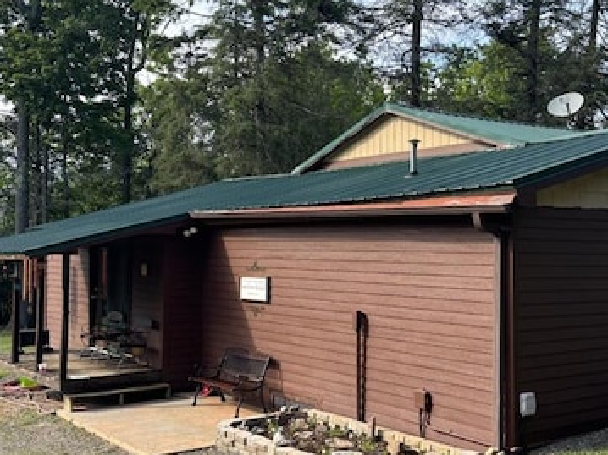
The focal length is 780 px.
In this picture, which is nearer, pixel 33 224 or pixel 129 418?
pixel 129 418

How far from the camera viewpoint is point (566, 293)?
772 centimetres

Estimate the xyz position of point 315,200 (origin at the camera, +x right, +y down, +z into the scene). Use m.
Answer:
(0.16, -0.33, 9.72)

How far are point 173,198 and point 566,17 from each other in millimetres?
14402

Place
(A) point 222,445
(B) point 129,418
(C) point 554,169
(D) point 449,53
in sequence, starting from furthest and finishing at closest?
(D) point 449,53, (B) point 129,418, (A) point 222,445, (C) point 554,169

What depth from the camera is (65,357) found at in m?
10.9

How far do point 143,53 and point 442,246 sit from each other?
25.6 m

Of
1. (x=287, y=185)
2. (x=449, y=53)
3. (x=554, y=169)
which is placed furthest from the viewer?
(x=449, y=53)

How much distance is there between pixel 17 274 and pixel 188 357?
5.61m

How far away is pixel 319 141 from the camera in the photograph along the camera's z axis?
2580cm

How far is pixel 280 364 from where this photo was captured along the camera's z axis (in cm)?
1036

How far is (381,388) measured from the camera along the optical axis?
8.60 metres

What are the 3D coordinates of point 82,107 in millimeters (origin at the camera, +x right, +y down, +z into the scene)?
(-7946, -4330, 29128)

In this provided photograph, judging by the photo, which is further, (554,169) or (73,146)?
(73,146)

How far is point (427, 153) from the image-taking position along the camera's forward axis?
1201 cm

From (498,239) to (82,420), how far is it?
6.08 metres

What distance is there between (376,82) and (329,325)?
16552 millimetres

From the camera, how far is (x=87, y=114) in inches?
1157

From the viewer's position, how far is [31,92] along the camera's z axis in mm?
27702

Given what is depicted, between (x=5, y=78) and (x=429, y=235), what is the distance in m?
23.6

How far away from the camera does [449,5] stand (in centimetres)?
2366

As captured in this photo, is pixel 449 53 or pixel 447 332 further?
pixel 449 53

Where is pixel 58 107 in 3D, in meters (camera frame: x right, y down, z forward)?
(-8.51, -4.19, 28.24)
